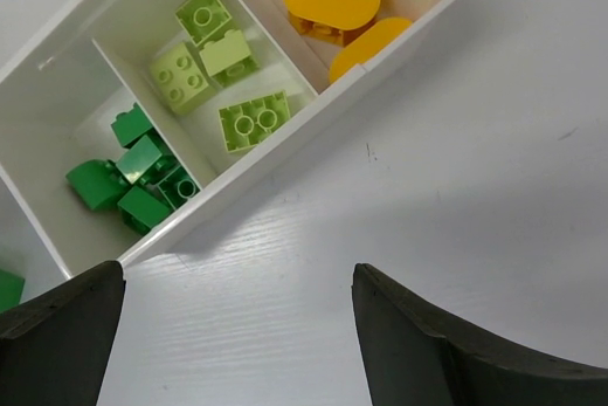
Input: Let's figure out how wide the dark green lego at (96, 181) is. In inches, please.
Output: I'd say 1.3 in.
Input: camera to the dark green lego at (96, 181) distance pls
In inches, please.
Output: About 12.3 in.
